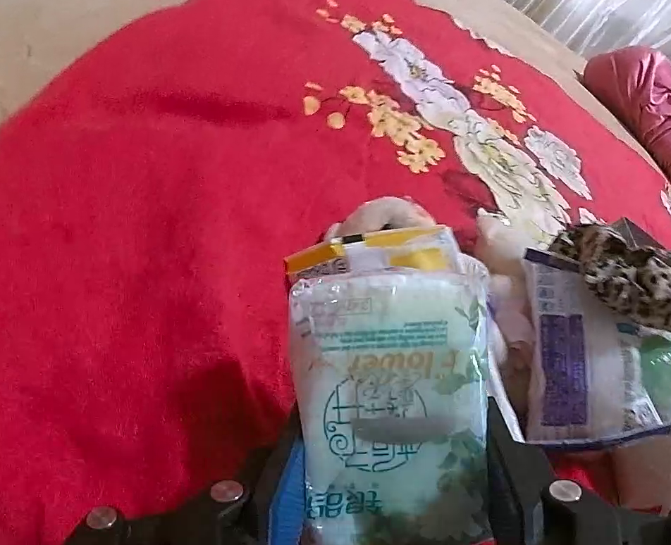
How far is the spot at pixel (611,2) from me, looking through this camera, in metres? Use a full sentence.
The spot at pixel (611,2) appears at a camera distance of 2.040 m.
Could you tell me how far apart the spot at pixel (395,81) and the spot at pixel (427,421) really are, in metres? Use a full sentence.
The real-world distance between the spot at pixel (395,81) and the spot at pixel (427,421) is approximately 0.362 m.
depth from camera for the spot at pixel (435,308)
Answer in metres. Use a full sentence.
Measured from the camera, the spot at pixel (435,308) is 0.105 m away.
whats closer to the camera the spot at pixel (427,421) or the spot at pixel (652,134)
Use a full sentence.
Of the spot at pixel (427,421) and the spot at pixel (652,134), the camera is closer to the spot at pixel (427,421).
Next: depth of the spot at pixel (290,22) minus depth of the spot at pixel (456,229). Answer in metres. Use a full sentence.
Seen from the camera, the spot at pixel (290,22) lies further off than the spot at pixel (456,229) by about 0.087 m.
Estimate the distance between the camera and the spot at pixel (395,81). Answer in metres. Use a full sentence.
The spot at pixel (395,81) lies at roughly 0.382 m from the camera.
